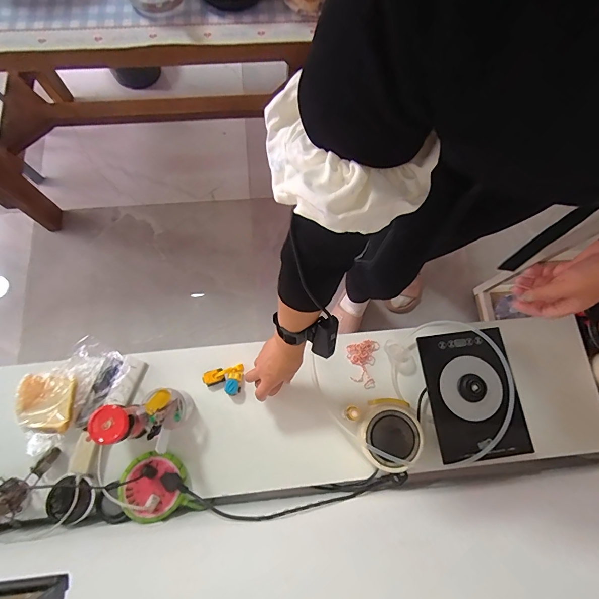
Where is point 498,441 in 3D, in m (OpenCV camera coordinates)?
(0.393, 0.281, 0.713)

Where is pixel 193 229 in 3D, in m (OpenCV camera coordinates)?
(-0.391, -0.261, 1.337)

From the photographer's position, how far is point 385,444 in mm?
691

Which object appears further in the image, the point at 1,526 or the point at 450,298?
the point at 450,298

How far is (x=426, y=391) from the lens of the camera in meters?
0.769

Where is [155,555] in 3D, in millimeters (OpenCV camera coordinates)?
(-227, 403, 568)

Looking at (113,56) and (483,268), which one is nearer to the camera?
(113,56)

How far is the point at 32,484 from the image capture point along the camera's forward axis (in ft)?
2.195

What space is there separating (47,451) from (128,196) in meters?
0.985

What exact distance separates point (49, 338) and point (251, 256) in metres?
0.732

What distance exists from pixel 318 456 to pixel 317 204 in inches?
24.58

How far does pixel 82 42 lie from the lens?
2.120 ft

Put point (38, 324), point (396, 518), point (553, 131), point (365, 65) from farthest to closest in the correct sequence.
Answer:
1. point (38, 324)
2. point (396, 518)
3. point (553, 131)
4. point (365, 65)

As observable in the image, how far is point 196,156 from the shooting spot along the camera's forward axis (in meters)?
1.419

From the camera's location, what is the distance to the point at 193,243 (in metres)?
1.321

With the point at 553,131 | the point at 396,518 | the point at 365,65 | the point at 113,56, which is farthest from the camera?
the point at 113,56

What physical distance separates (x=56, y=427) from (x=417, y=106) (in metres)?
0.840

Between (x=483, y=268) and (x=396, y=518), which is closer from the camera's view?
(x=396, y=518)

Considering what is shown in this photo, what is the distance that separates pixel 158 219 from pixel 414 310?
3.289 feet

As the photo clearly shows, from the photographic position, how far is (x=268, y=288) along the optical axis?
1.295 meters

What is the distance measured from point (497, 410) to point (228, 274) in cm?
93.3

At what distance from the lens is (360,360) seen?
31.44 inches

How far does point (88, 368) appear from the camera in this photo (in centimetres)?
75.7
